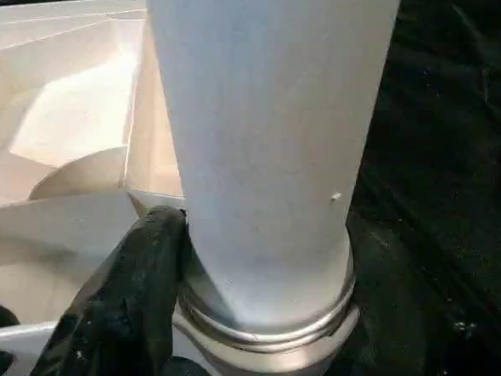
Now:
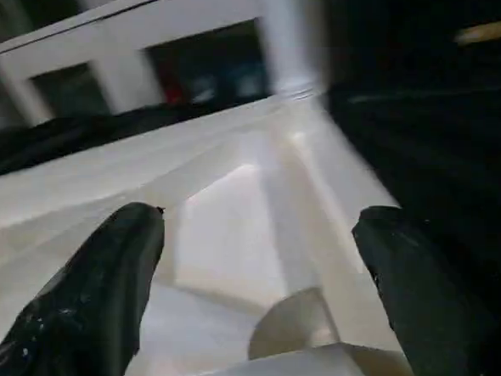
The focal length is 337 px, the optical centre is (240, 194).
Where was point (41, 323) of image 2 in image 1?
on the gripper
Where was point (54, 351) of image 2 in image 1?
on the gripper
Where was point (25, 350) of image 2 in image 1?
on the gripper
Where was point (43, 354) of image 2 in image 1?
on the gripper
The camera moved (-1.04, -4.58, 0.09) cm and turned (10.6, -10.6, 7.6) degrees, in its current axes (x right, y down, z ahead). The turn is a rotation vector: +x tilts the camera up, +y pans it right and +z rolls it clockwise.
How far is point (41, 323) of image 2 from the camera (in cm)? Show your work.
In image 1: it moves with the camera, so can't triangulate
Depth by eye ≈ 5.9 cm
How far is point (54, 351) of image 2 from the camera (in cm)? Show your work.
In image 1: it moves with the camera, so can't triangulate
Depth by eye ≈ 5.7 cm
